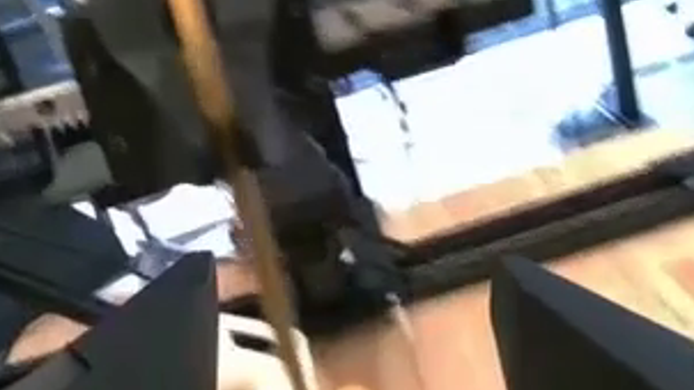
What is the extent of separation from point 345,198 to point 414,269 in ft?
0.367

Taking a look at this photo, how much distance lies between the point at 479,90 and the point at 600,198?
276.8 centimetres

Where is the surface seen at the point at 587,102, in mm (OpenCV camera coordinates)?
(943, -371, 2979)

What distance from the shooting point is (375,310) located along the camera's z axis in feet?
2.220

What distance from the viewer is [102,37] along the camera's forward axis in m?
0.207

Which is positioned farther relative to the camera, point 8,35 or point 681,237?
point 681,237

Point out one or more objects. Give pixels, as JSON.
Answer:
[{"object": "gold spoon", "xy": [242, 203]}]

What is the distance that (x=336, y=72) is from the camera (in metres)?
0.251

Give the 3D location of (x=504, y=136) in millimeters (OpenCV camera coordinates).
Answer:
(604, -231, 2913)

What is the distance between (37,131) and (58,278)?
0.455 meters

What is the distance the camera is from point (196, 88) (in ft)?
0.609

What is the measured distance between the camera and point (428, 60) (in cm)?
26.9

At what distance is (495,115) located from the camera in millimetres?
3092

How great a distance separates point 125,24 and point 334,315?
0.492 meters

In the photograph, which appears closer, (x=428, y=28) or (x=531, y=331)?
(x=531, y=331)

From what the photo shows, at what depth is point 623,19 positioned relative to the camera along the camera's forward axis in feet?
8.563

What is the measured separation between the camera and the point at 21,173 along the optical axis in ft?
0.787

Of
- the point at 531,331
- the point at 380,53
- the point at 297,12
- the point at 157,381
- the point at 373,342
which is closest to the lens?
the point at 157,381
